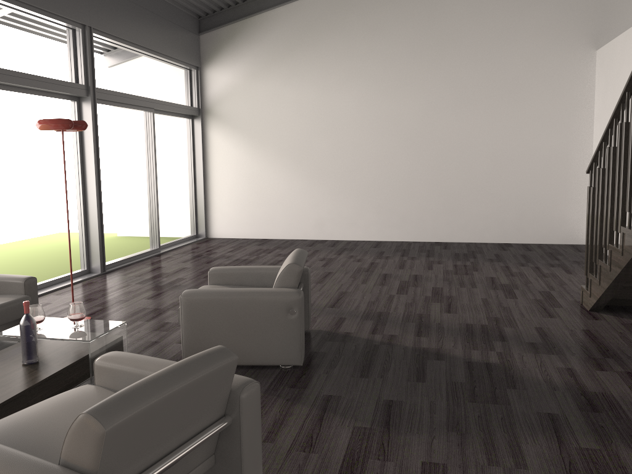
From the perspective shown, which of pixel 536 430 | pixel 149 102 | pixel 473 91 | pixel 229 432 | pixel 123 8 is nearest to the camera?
pixel 229 432

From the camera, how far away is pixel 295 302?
11.9 feet

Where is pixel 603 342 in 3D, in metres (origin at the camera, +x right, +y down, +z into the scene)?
(2.18, 0.96, 4.14)

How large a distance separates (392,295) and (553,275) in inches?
86.6

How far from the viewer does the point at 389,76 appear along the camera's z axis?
9.08 meters

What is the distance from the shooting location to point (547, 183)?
8.72 m

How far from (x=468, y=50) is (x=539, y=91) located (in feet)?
4.19

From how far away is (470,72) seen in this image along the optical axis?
8.80 m

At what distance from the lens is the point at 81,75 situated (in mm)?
6644

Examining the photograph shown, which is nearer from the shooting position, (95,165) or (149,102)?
(95,165)

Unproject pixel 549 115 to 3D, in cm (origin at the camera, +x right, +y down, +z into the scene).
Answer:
(368, -159, 861)

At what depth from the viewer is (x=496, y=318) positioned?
482 centimetres

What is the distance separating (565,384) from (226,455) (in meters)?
2.27

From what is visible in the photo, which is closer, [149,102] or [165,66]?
[149,102]

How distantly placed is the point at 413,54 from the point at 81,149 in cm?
532

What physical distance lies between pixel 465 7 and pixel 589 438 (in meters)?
7.50

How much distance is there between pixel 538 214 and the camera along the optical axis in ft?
28.9

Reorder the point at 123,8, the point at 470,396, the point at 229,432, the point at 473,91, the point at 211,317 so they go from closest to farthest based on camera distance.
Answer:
the point at 229,432
the point at 470,396
the point at 211,317
the point at 123,8
the point at 473,91

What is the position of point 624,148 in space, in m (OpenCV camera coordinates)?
(2.30, -0.50, 4.09)

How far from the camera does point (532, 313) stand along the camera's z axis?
4936mm

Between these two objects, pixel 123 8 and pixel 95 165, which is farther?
pixel 123 8

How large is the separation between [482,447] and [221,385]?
142cm

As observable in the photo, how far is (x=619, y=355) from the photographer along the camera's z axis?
12.8 feet
